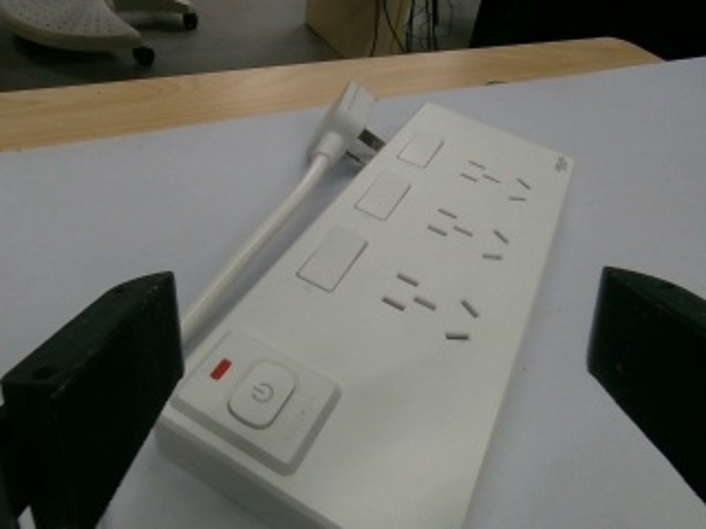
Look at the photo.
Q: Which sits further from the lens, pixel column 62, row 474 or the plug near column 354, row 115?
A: The plug near column 354, row 115.
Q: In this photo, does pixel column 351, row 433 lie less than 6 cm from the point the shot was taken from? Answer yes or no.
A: No.
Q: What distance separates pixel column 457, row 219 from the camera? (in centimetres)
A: 19.8 cm.
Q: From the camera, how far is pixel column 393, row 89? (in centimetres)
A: 36.3 cm.
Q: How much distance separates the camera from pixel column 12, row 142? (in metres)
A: 0.252 m.
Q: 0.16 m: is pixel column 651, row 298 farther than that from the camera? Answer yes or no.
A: No.
